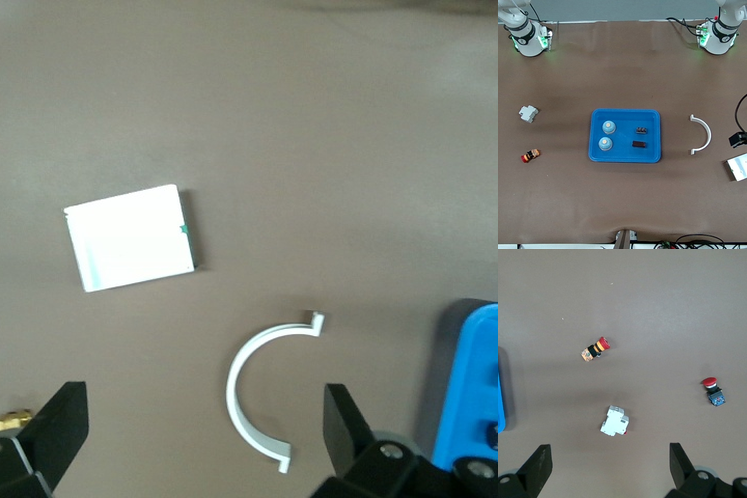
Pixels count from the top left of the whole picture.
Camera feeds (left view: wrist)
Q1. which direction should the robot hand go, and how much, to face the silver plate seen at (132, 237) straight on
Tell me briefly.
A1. 100mm to the left and 54mm up, roughly.

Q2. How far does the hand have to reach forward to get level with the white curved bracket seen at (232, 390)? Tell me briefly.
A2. Close to 301mm.

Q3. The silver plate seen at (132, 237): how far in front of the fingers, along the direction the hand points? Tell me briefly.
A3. 292mm more.

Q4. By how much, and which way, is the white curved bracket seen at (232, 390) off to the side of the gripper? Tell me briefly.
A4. Best guess: 13mm to the right.

